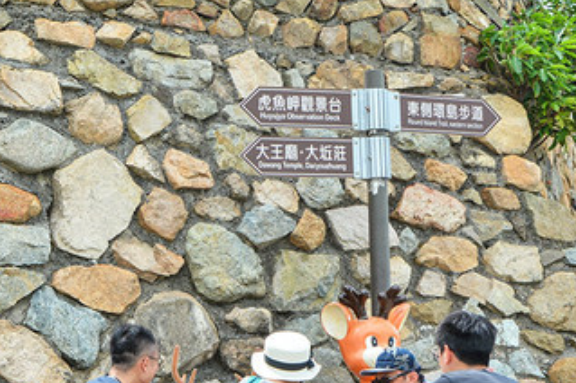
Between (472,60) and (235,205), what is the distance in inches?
77.4

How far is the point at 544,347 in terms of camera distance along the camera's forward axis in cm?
629

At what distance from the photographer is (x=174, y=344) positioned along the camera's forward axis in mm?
5462

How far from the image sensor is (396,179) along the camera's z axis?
6350 millimetres

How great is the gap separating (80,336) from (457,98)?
2243mm

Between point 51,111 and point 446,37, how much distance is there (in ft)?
8.48

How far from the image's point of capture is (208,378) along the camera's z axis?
5.54m

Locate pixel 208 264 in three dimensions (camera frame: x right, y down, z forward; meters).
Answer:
(-0.42, 0.39, 5.68)

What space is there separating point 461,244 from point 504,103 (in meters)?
1.04

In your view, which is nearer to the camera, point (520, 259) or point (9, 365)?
point (9, 365)

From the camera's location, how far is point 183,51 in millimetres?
6098

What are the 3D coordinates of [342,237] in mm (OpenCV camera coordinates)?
(305, 261, 6083)

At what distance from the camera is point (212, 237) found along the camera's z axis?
5.75 metres

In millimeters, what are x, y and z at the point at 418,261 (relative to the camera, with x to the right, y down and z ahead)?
(745, 401, 6219)

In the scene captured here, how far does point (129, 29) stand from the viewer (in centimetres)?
600

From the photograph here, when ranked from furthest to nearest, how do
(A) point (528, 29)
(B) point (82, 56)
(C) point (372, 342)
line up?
1. (A) point (528, 29)
2. (B) point (82, 56)
3. (C) point (372, 342)

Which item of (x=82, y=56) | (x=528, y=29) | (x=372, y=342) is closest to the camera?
(x=372, y=342)

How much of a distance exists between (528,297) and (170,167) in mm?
2265

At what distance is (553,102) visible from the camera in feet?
22.2

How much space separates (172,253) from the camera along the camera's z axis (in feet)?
18.5

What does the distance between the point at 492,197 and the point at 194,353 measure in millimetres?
2159

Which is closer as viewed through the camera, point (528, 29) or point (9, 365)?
point (9, 365)

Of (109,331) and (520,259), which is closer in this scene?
(109,331)
